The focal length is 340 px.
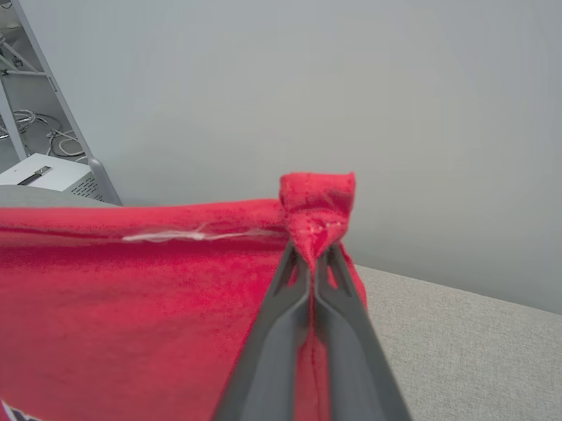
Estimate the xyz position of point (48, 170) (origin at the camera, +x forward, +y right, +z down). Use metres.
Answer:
(1.017, -0.678, -0.116)

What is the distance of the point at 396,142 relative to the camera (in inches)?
19.10

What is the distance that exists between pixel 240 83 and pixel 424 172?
0.316m

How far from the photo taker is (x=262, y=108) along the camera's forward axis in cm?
55.2

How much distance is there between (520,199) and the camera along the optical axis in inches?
17.91

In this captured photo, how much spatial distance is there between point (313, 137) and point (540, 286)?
0.448m

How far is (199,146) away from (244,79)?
7.59 inches

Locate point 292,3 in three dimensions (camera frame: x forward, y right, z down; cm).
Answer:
(42.9, 1.5, -26.3)

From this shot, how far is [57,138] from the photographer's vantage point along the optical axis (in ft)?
4.924

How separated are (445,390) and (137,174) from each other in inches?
30.48

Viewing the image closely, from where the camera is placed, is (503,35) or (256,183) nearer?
(503,35)

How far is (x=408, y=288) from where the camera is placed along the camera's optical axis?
42.2cm

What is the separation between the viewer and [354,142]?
517 millimetres

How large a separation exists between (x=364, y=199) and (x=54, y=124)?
157.9cm

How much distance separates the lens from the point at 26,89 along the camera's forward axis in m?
1.880

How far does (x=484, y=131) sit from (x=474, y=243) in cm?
19.8

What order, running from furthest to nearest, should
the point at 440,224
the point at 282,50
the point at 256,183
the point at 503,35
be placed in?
the point at 256,183 → the point at 440,224 → the point at 282,50 → the point at 503,35

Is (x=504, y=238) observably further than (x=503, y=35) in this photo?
Yes

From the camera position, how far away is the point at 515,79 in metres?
0.370

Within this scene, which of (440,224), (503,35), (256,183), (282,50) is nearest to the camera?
(503,35)

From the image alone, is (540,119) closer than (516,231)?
Yes

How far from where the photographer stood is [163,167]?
772 mm

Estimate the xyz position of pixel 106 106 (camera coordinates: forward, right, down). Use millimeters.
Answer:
(728, -364, -218)
